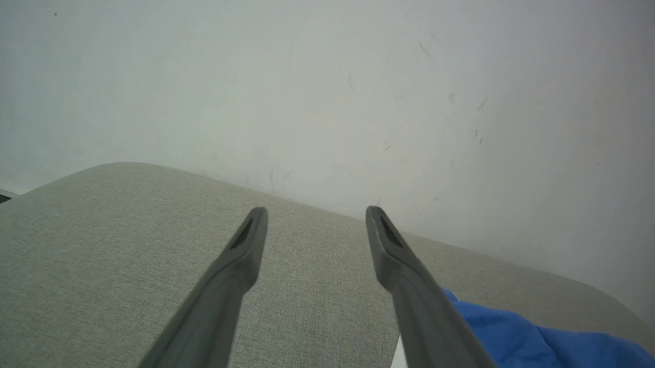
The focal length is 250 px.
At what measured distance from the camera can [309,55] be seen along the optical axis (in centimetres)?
47.9

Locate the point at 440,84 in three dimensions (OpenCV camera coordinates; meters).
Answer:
(0.219, -0.179, 0.479)

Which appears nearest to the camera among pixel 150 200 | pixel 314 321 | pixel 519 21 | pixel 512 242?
pixel 314 321

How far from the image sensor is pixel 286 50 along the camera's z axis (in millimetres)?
479

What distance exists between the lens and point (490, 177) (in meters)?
0.541

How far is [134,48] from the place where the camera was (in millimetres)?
501

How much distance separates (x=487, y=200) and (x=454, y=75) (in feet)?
0.947

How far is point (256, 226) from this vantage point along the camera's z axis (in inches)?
3.63

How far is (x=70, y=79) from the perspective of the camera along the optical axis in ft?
1.770

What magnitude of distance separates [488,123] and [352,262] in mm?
400

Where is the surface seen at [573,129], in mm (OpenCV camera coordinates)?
(497, -99, 486)

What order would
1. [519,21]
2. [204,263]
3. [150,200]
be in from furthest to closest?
[519,21] > [150,200] > [204,263]

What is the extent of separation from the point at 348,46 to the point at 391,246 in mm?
470

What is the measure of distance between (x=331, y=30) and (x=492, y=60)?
301mm

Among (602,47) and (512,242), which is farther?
(512,242)

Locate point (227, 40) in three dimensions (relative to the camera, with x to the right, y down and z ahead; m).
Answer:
(-0.191, -0.266, 0.481)

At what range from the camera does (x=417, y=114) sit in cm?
50.5

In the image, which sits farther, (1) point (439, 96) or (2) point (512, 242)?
(2) point (512, 242)

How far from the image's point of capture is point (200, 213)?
1.155 feet

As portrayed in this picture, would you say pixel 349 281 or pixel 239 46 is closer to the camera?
pixel 349 281

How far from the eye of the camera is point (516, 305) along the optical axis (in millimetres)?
345

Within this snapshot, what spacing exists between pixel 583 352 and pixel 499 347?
80mm

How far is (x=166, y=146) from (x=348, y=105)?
1.402ft
